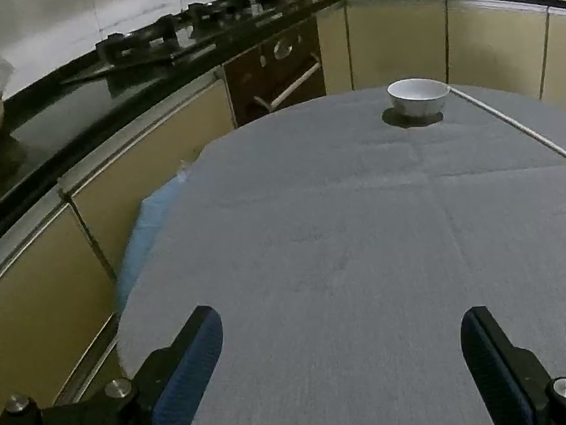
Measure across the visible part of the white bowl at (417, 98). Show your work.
Physical size ≈ 9.9 cm
Edge pixels: (390, 98), (446, 98)
Size in pixels = 446 − 390 = 56 px
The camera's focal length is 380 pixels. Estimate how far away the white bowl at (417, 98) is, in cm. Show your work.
Depth = focal length × physical size / size in pixels = 380 × 9.9 / 56 = 67.2 cm
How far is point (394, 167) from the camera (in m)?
0.564
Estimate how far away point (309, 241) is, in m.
0.455
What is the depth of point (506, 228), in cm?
43.4
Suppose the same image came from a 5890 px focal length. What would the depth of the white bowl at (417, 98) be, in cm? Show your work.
Depth = focal length × physical size / size in pixels = 5890 × 9.9 / 56 = 1041.3 cm
